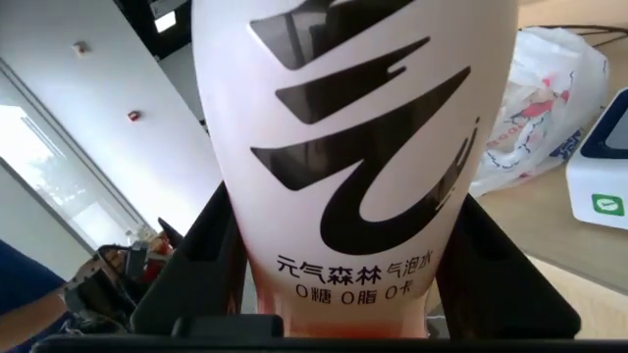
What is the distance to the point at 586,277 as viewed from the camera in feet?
0.760

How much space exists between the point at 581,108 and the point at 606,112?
0.269 ft

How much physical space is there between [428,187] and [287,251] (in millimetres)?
35

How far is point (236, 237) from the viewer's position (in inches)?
3.48

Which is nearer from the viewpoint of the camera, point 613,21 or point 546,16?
point 613,21

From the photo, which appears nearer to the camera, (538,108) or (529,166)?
(529,166)

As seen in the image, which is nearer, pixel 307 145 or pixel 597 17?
pixel 307 145

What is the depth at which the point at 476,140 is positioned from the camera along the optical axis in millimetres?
67

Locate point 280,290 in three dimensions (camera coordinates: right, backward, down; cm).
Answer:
(-0.8, -8.5, 3.0)

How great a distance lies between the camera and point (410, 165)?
64mm

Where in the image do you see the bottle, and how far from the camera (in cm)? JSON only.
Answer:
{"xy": [353, 146], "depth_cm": 6.1}

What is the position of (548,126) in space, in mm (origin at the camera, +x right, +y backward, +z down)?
(239, -325, -50)

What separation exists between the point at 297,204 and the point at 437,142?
30mm

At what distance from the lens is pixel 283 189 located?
0.221 ft

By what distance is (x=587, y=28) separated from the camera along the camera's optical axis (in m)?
0.560

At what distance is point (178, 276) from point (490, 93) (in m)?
0.078

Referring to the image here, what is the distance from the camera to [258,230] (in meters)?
0.077

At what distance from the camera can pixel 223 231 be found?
90 millimetres
